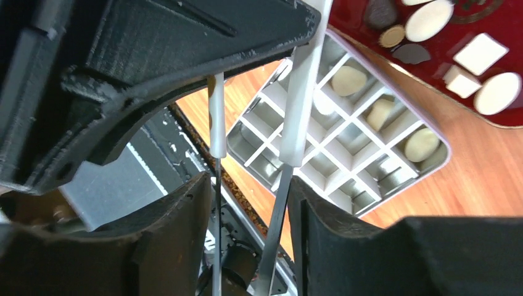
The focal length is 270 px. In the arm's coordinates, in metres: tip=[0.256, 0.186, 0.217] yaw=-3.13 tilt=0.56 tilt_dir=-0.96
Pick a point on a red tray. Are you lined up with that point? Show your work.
Red tray: pixel (493, 18)
Where the gripper would land: (310, 97)
Offset right in the picture ≈ 0.158 m
Offset up in the picture ≈ 0.084 m
Picture right, in the arm's axes = (cos(yaw), sin(yaw)) = (cos(-3.13), sin(-3.13)) = (-1.000, -0.012)
Picture up, in the arm's axes = (-sin(yaw), cos(yaw)) = (0.012, -1.000)
Move = offset right × picture right + offset up × picture up = 0.158 × (-1.000, -0.012) + 0.084 × (0.012, -1.000) = (-0.157, -0.086) m
Goal = tip + move = (0.256, 0.186) + (-0.157, -0.086) = (0.099, 0.100) m
Length of the move = √((-0.157)² + (-0.086)²) = 0.179 m
Lined up (within 0.02 m)? 0.179 ≥ 0.02, so no
